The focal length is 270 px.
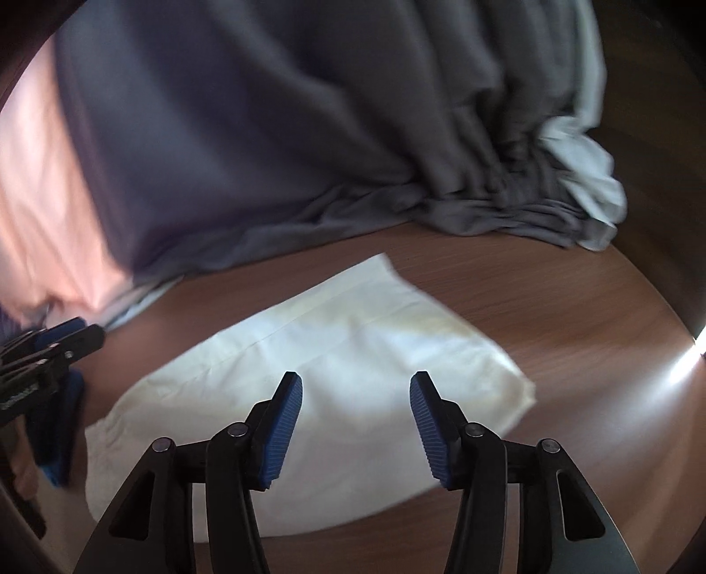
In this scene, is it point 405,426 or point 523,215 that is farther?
point 523,215

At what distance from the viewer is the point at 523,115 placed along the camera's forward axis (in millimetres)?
200

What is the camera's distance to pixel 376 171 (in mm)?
339

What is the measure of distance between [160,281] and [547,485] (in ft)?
1.697

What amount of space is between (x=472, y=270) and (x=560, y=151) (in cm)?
21.3

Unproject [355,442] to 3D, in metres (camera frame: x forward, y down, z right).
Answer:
(0.168, 0.094, -0.001)

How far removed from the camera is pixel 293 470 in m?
0.163

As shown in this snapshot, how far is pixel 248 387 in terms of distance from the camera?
0.224 metres

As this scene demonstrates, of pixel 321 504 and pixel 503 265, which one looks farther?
pixel 503 265

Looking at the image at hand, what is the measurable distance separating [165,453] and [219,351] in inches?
8.66

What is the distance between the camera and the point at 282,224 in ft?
1.208

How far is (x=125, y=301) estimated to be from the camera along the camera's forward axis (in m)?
0.360

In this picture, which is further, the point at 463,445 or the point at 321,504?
the point at 321,504

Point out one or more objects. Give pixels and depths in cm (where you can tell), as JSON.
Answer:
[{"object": "brown wood floor", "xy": [552, 300], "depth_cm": 24.1}, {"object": "grey bedsheet", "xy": [287, 133], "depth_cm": 28.8}, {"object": "white cloth", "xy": [587, 177]}]

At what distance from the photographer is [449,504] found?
0.140 m

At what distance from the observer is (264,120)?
0.278 m

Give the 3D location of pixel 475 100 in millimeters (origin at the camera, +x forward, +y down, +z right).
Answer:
(202, -205, 121)

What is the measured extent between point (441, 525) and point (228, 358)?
240 mm
